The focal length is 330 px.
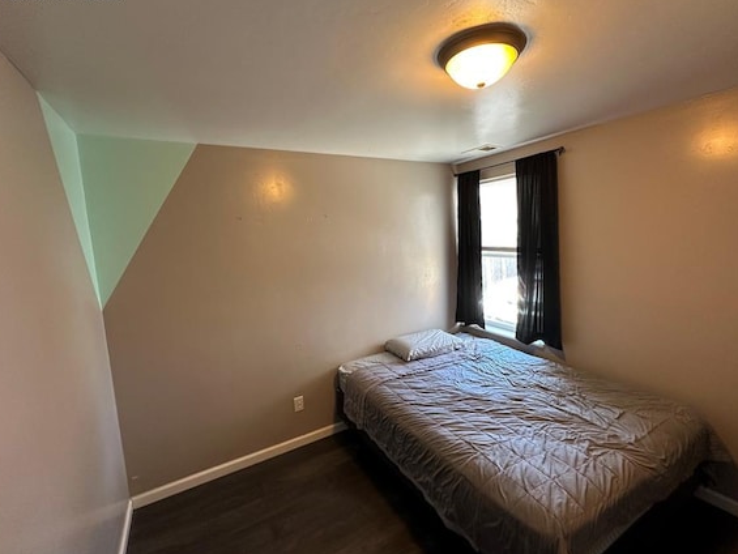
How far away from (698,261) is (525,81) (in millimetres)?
1523

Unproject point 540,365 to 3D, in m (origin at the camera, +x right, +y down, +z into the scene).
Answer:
(1.36, 0.69, 2.63)

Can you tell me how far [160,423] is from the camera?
2326 mm

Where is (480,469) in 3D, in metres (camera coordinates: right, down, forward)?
(0.53, 0.91, 1.59)

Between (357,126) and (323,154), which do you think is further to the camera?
(323,154)

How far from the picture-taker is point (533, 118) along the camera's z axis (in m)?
2.10

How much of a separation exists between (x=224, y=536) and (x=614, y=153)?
11.4 ft

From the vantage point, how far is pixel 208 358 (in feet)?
8.06

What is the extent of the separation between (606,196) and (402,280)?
1.78 m

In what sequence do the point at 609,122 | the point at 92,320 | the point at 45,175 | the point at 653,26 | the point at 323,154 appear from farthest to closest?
the point at 323,154, the point at 609,122, the point at 92,320, the point at 45,175, the point at 653,26

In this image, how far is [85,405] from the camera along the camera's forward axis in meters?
1.59

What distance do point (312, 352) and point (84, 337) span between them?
153 cm

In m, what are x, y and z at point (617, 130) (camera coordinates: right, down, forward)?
(1.70, -1.00, 2.20)

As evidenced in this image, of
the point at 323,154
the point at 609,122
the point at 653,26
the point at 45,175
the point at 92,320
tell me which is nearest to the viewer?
the point at 653,26

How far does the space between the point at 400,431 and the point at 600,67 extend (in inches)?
84.9

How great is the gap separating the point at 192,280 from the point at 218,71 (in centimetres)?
146

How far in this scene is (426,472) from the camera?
1.83 metres

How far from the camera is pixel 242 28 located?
1.10 meters

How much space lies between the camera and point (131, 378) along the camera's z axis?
87.6 inches

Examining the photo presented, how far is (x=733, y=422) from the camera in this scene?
6.13ft

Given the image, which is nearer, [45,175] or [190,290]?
[45,175]

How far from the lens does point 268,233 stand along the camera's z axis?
261 cm

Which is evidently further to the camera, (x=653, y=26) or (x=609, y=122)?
(x=609, y=122)
